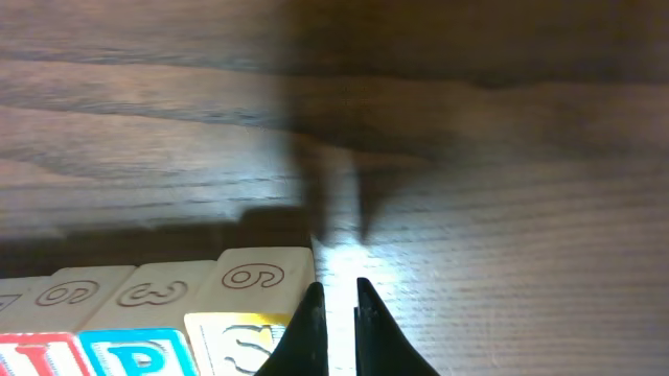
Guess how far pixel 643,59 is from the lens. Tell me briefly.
Roughly 8.4 centimetres.
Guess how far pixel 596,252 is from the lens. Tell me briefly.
Roughly 10.5 centimetres.
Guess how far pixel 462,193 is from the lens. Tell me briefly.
Roughly 10.0 centimetres.
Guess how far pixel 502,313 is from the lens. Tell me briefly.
Roughly 11.6 centimetres.
